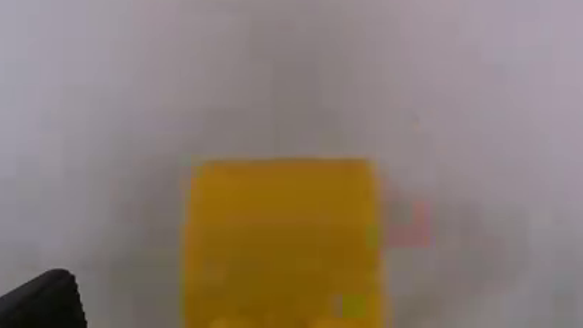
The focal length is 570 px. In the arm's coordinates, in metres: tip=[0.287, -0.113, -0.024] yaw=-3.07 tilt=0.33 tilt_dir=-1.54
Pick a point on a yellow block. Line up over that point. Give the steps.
Yellow block: pixel (287, 244)
Spot straight below the gripper: (357, 296)
Error right in the picture ≈ -0.010 m
Error up in the picture ≈ 0.013 m
Picture right, in the arm's axes = (cos(yaw), sin(yaw)) = (cos(-3.07), sin(-3.07)) = (-0.997, -0.072)
Picture up, in the arm's axes = (-sin(yaw), cos(yaw)) = (0.072, -0.997)
Move = error right * picture right + error up * picture up = -0.010 * (-0.997, -0.072) + 0.013 * (0.072, -0.997) = (0.011, -0.012) m
Goal = tip + move = (0.287, -0.113) + (0.011, -0.012) = (0.298, -0.125) m
Length of the move = sqrt(0.011^2 + (-0.012)^2) = 0.016 m
Already lined up (within 0.02 m)? 0.016 < 0.02, so yes
